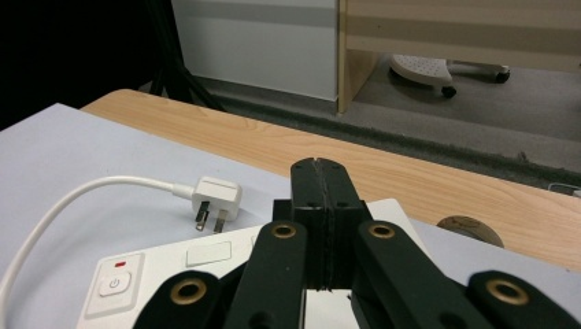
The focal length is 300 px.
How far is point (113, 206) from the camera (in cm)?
27.3
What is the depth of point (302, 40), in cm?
132.9
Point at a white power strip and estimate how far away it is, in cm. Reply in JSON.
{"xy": [132, 273], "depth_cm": 18.9}
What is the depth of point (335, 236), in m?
0.07
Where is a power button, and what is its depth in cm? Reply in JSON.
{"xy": [115, 283], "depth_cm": 18.5}
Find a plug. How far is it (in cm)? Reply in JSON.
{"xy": [217, 196], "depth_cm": 22.2}
